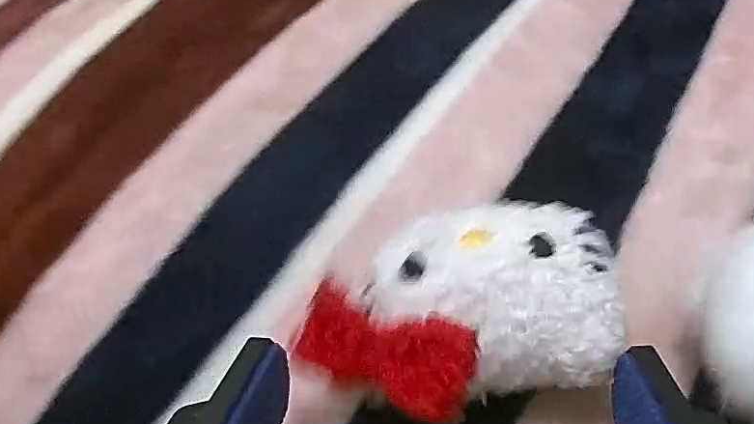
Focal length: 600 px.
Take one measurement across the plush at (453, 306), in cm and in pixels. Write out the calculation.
Actual span ≈ 4.1 cm
Edge pixels: (430, 214), (477, 396)
Apparent span = √((477 − 430)² + (396 − 214)²) = 188 px
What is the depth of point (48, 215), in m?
0.166
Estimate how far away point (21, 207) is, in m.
0.170
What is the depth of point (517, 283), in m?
0.115
